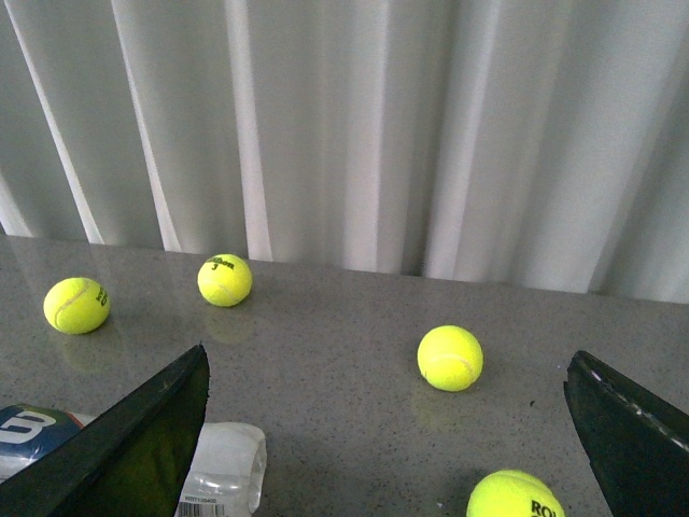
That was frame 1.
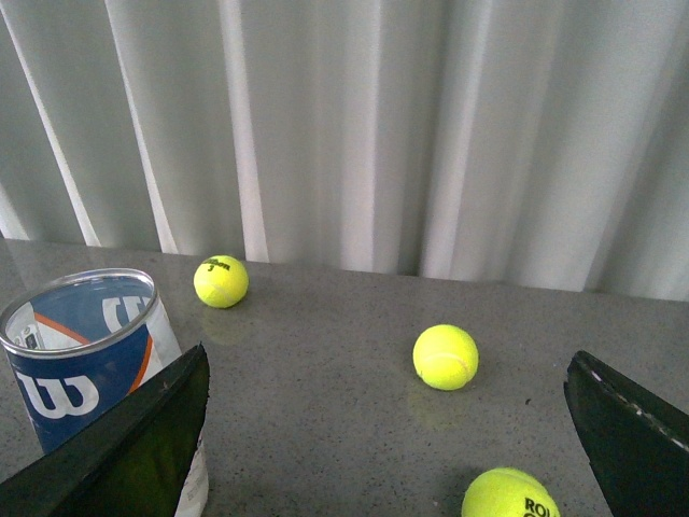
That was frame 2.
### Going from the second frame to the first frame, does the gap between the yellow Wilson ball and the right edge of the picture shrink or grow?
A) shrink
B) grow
B

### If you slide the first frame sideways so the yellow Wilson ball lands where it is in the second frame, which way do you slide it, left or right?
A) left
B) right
B

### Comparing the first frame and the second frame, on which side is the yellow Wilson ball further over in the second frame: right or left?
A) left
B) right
B

